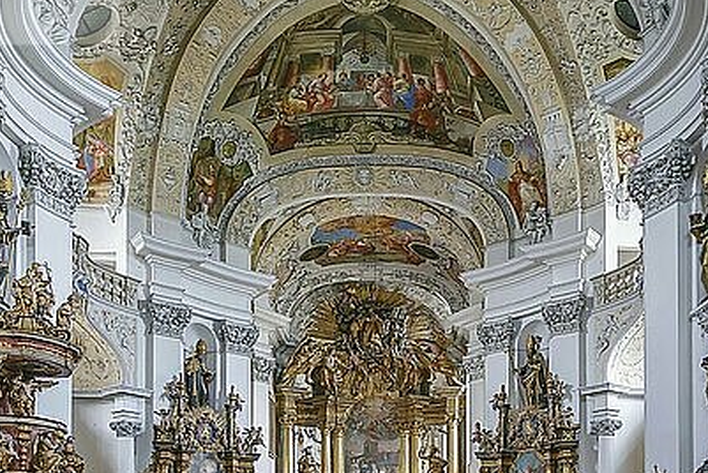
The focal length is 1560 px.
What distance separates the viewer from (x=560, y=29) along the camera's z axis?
23438mm

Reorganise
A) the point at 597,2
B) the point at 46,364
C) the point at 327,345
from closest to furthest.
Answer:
the point at 46,364 → the point at 597,2 → the point at 327,345

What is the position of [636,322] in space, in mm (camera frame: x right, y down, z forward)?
(4261, 1291, 23450)

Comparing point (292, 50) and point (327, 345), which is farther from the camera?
point (327, 345)

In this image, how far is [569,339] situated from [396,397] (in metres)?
14.8

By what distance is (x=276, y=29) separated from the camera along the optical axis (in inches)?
994

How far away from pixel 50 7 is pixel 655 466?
8.67 metres

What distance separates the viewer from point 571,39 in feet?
77.1

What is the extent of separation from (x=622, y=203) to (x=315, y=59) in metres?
6.09

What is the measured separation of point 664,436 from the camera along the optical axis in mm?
17364

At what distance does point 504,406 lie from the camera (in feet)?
93.5

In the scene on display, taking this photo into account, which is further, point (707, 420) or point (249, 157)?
point (249, 157)

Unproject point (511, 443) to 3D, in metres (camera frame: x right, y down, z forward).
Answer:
(2.82, 3.72, 27.85)

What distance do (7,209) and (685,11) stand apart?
290 inches

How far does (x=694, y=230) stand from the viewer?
54.3 feet

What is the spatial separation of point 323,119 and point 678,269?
511 inches

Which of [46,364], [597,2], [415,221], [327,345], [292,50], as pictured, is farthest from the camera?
[327,345]

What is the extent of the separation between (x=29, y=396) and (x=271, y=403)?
2052 cm

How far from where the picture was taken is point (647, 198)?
18234mm

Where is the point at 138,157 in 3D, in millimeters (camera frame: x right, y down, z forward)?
(-3540, -1290, 25759)

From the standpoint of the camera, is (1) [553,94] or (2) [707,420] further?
(1) [553,94]

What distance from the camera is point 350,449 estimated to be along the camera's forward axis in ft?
132

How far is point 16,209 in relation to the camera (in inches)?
658
